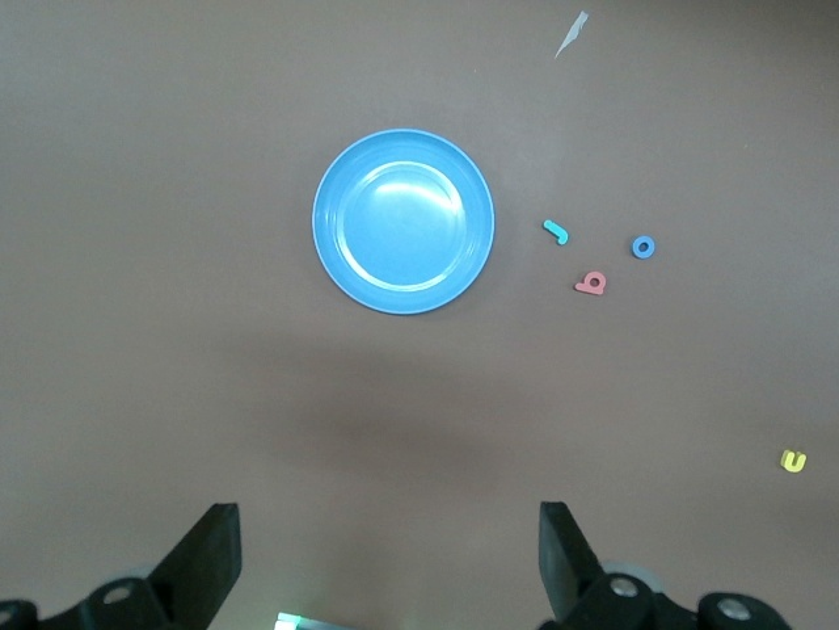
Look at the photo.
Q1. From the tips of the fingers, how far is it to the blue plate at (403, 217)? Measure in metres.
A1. 0.440 metres

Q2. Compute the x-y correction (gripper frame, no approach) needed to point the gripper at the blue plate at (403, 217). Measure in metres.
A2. 0.013 metres left, then 0.141 metres up

